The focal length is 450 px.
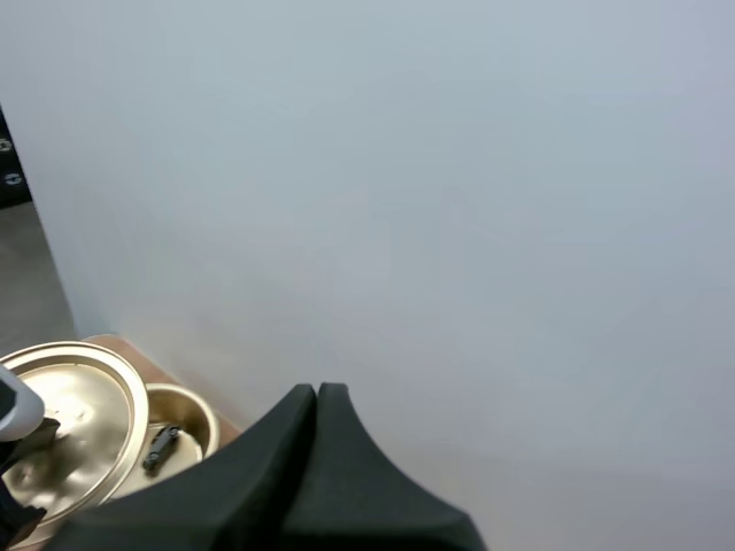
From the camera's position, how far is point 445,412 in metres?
0.398

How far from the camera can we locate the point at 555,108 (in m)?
0.254

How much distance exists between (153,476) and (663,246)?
0.590m

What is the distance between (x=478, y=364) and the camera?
35.8 centimetres

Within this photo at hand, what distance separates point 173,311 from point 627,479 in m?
0.529

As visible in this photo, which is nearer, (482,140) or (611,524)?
(482,140)

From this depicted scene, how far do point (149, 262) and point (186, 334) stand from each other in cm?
10.9

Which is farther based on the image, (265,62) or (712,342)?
(265,62)

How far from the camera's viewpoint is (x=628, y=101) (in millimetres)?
234

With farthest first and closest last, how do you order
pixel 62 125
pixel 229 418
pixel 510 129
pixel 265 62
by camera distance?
1. pixel 229 418
2. pixel 62 125
3. pixel 265 62
4. pixel 510 129

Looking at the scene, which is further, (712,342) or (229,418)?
(229,418)

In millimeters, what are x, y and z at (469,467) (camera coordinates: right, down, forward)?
(92, 175, 413)

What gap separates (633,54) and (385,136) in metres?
0.155

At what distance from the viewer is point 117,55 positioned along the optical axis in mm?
419

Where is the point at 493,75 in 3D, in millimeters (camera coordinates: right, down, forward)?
(73, -123, 264)

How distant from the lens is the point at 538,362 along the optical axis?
1.080 ft

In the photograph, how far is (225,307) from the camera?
0.508 meters

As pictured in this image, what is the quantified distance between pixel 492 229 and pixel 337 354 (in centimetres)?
20.9

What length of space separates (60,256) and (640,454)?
0.821 metres

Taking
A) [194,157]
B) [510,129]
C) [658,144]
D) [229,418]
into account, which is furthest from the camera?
[229,418]

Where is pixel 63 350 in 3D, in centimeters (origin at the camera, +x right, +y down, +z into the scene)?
(-29.0, 6.7, 41.6)

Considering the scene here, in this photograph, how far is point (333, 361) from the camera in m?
0.448

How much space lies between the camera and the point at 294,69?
0.337 m
